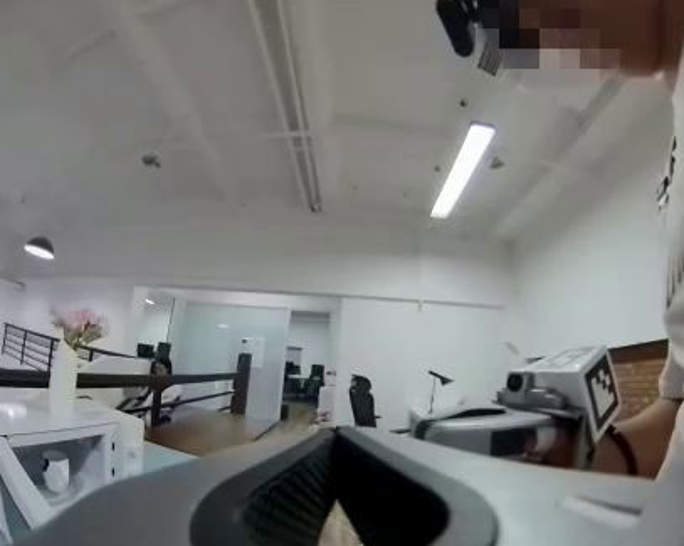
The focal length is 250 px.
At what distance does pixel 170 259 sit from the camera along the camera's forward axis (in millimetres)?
3582

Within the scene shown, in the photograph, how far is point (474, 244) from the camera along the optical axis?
3.612 m

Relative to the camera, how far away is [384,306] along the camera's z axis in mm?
3342

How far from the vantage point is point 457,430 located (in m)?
0.148

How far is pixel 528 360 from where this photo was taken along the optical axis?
2792mm

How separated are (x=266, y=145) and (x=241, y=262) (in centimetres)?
164.8

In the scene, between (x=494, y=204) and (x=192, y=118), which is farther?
(x=494, y=204)

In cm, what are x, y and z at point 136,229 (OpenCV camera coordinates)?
(-361.9, -88.5, 375.4)

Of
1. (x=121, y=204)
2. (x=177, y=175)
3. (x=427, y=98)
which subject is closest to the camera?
(x=427, y=98)

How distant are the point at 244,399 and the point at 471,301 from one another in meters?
3.370

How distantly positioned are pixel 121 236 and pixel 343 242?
402.8 centimetres

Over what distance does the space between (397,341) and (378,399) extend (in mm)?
778

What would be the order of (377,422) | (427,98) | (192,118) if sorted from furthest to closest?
(377,422) > (192,118) > (427,98)

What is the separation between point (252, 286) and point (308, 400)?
3.411 meters

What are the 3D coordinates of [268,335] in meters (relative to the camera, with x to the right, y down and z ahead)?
(-1.510, 1.256, 4.915)

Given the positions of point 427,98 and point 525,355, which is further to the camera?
point 525,355

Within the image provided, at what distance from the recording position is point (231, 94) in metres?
2.213

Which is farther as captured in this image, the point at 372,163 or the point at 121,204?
the point at 121,204

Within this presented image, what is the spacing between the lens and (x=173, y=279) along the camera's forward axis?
11.360ft

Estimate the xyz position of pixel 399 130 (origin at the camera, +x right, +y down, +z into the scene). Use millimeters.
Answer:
(590, -1475, 2463)

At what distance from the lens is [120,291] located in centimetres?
372.9

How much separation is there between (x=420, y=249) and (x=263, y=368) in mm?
3723

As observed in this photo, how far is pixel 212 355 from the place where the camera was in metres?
4.752
